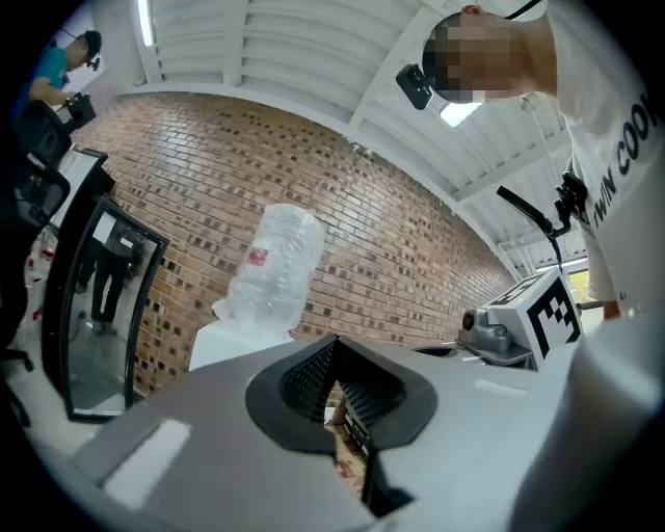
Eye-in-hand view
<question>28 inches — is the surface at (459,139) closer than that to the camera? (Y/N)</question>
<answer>N</answer>
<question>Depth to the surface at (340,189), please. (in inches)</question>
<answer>40.3</answer>
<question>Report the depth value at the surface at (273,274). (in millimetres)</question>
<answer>433</answer>
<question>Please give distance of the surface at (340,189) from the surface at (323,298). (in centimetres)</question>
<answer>73.4</answer>
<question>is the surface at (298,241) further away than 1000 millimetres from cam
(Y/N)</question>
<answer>N</answer>
